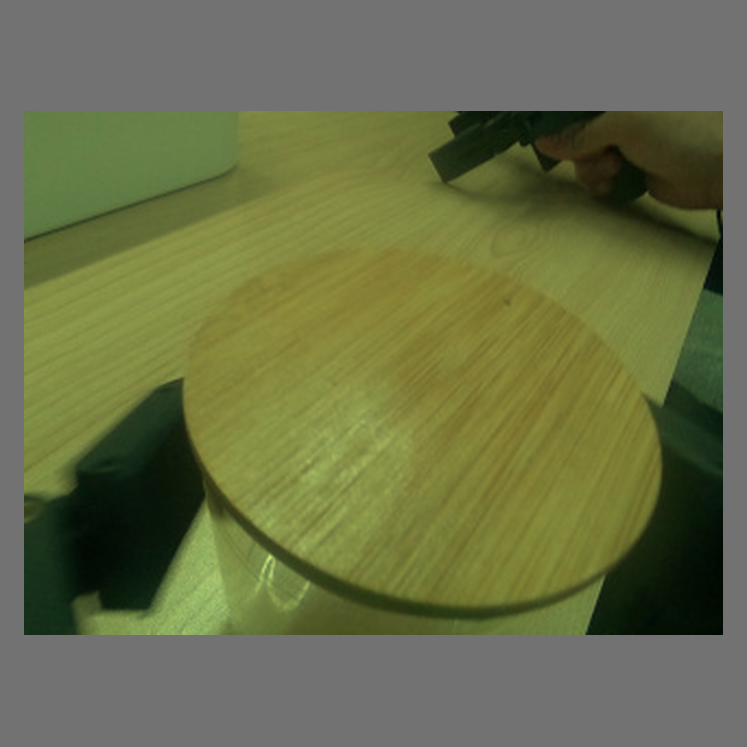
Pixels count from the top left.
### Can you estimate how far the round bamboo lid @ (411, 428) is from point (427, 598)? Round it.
Approximately 2 centimetres.

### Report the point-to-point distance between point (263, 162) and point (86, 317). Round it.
Approximately 19 centimetres.

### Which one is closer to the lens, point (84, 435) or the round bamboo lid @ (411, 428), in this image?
The round bamboo lid @ (411, 428).

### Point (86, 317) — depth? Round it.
Approximately 19 centimetres.

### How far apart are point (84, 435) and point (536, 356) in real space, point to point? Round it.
Approximately 14 centimetres.

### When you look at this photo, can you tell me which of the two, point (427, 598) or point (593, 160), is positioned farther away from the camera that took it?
Point (593, 160).

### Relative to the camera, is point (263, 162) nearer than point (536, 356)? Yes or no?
No.

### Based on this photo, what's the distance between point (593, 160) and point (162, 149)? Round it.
Approximately 27 centimetres.

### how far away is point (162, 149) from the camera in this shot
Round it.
Approximately 25 centimetres.

